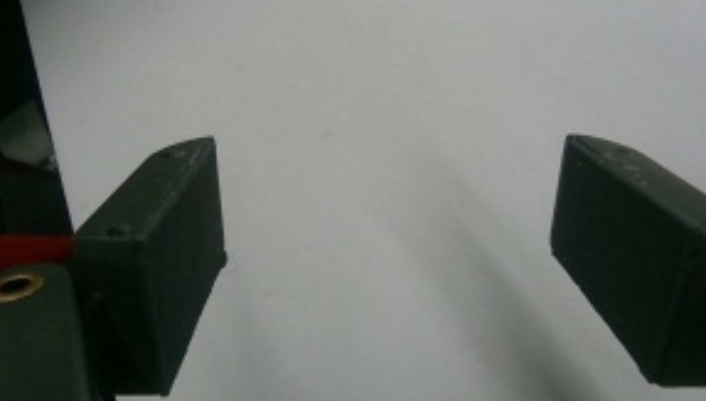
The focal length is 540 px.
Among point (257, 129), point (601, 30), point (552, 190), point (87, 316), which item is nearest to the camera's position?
point (87, 316)

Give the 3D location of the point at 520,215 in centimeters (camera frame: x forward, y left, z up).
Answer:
(15.1, -4.7, -0.4)

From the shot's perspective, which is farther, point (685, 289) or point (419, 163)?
point (419, 163)

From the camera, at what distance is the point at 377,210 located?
0.168 metres

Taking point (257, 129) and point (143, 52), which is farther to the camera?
point (143, 52)

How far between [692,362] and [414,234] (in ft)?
0.289

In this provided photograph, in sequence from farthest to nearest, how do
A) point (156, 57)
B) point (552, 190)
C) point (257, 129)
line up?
point (156, 57) → point (257, 129) → point (552, 190)

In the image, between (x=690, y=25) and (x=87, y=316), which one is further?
(x=690, y=25)

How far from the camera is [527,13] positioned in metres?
0.189

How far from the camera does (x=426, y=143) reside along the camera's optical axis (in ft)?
0.572

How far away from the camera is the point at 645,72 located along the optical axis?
0.161 m

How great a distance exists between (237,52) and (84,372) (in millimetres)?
194

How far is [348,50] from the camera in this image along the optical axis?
0.210m

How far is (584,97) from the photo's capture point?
0.164 meters

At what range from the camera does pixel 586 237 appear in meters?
0.097

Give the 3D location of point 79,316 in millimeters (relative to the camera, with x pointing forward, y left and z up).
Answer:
(69, 35, -15)

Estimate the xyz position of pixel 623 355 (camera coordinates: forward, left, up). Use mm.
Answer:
(125, -63, -36)

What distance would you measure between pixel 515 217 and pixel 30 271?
0.119m

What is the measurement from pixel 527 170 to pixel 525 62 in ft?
0.142

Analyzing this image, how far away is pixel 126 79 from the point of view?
251 millimetres

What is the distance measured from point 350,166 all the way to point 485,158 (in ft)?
0.146

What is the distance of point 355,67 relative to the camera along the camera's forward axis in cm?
20.4

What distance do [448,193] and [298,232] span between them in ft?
0.162
